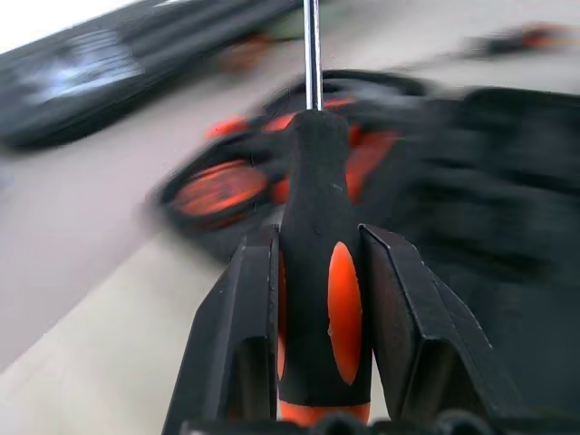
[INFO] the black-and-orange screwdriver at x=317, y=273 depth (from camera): 3.1 inches
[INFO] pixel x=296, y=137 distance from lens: 4.0 inches
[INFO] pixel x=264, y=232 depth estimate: 3.5 inches
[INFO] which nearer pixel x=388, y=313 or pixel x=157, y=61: pixel x=388, y=313
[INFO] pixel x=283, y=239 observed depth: 3.5 inches
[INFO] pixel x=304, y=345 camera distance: 3.0 inches
